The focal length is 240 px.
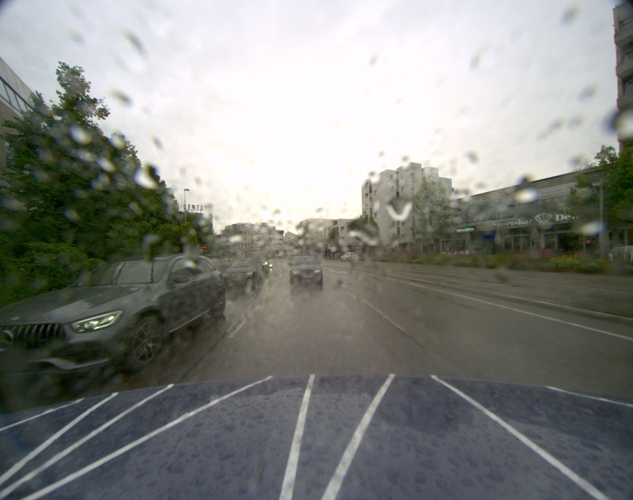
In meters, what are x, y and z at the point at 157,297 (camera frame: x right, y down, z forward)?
(-2.60, 0.78, 3.81)

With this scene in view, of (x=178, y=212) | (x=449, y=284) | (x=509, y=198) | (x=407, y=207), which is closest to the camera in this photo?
(x=449, y=284)

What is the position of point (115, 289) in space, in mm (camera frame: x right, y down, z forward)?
(-4172, 828, 4838)

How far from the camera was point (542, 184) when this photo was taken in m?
24.3

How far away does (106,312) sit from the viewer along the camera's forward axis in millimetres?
3042

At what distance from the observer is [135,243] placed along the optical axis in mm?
9820

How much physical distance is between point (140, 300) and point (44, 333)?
47.7 inches

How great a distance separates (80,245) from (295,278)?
1294 cm

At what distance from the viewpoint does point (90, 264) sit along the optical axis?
276 inches

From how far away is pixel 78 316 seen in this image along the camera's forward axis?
9.57 ft

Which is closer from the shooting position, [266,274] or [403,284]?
[403,284]

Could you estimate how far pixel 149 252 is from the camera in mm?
10338

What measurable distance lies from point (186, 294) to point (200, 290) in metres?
0.42

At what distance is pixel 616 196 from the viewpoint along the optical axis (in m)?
16.9

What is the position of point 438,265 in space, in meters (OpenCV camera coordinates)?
(10.60, 1.33, 20.58)

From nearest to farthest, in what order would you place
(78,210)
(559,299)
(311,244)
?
(559,299)
(78,210)
(311,244)

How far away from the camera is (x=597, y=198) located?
58.0 ft

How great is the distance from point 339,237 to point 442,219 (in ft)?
123

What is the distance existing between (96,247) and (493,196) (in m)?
39.4

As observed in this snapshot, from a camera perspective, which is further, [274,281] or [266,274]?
[266,274]

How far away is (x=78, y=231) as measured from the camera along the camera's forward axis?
14.4 m

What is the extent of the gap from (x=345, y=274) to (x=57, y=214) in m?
16.0

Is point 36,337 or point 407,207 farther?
point 407,207
